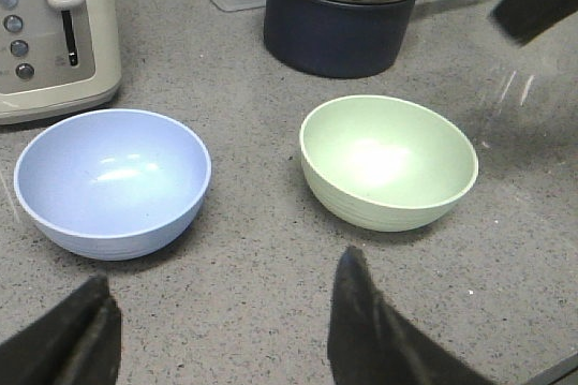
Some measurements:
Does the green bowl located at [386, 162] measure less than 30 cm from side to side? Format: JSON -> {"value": true}
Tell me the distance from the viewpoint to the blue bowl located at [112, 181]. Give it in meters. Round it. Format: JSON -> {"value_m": 0.42}
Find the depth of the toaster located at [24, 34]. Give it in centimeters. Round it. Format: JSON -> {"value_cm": 41}
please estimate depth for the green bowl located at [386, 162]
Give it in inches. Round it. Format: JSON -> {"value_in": 18}
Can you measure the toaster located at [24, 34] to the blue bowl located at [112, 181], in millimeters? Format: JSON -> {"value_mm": 131}
